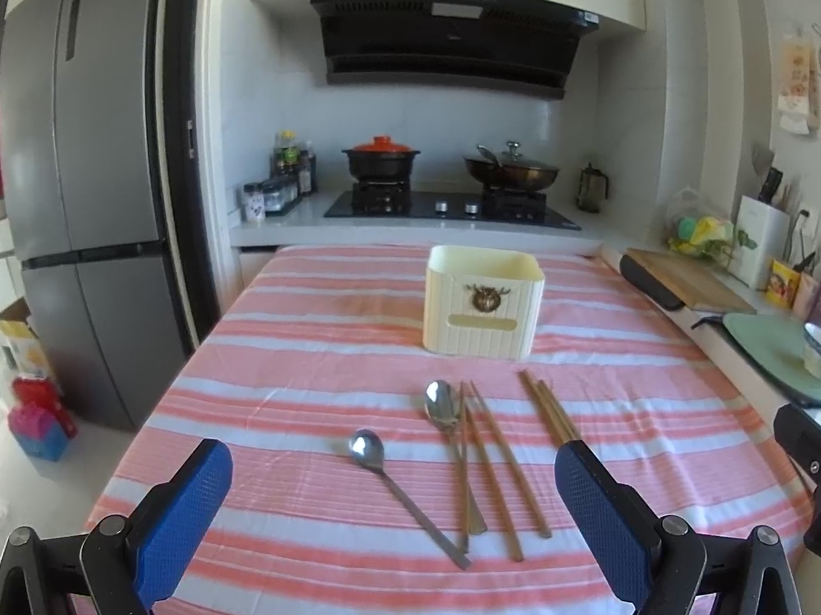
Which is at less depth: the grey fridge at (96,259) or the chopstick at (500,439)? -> The chopstick
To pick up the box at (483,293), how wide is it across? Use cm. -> Roughly 15.6 cm
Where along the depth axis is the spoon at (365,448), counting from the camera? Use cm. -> Roughly 36.8 cm
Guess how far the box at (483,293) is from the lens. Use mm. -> Roughly 490 mm
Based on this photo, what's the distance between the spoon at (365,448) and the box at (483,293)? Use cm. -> Roughly 25.1 cm
